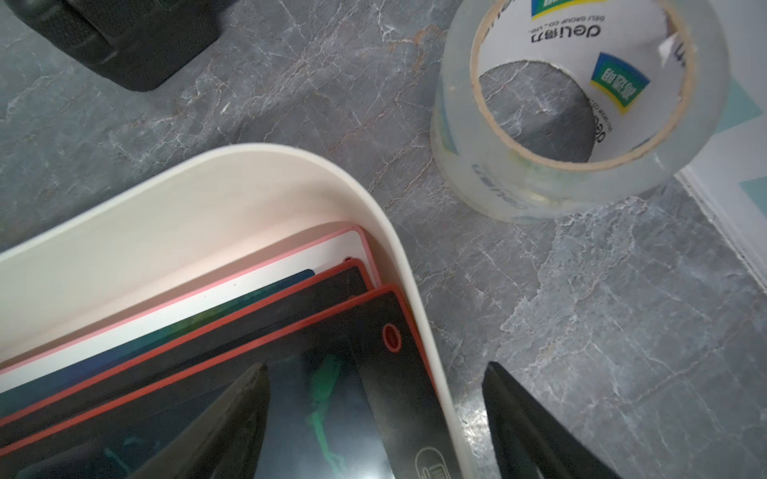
Q1. In the picture, would the tape roll seen at x=643, y=52 be moved right or left to get to the tablet seen at x=328, y=288?
A1. left

Q2. To land on the tablet seen at x=328, y=288, should the tape roll seen at x=643, y=52 move up or down on screen?
A2. down

